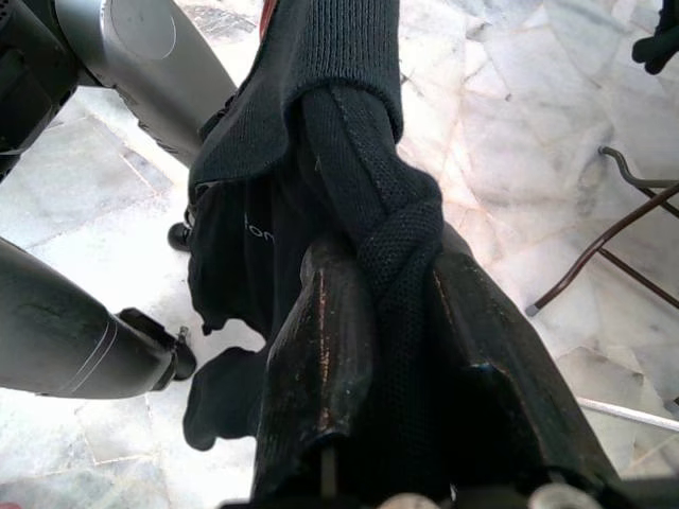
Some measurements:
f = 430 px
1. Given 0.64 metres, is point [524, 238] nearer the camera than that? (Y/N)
N
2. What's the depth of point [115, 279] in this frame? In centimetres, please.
It's 85.7 centimetres away.
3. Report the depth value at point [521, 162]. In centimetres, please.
The depth is 118.0 centimetres.
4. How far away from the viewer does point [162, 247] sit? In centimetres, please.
Somewhere near 89.4 centimetres.
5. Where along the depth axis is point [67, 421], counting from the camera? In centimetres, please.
Point [67, 421] sits about 77.4 centimetres away.
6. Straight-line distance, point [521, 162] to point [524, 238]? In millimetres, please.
About 222 millimetres, straight-line.
